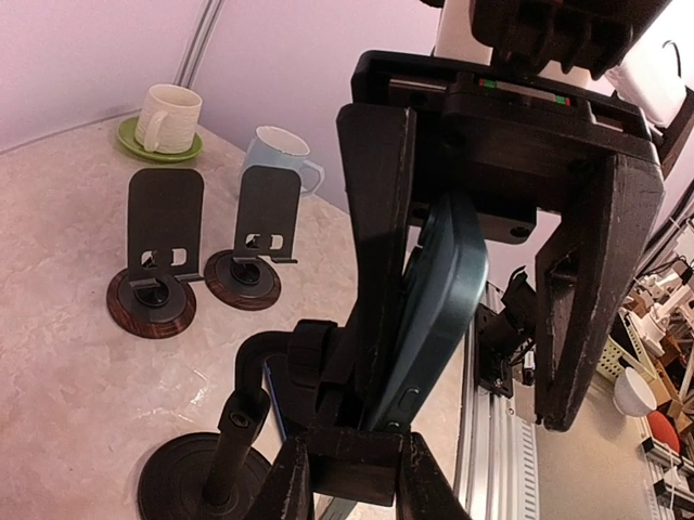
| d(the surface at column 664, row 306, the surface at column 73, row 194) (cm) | 161.2 |
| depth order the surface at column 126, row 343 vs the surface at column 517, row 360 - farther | surface at column 517, row 360 |
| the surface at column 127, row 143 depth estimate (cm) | 49.6 |
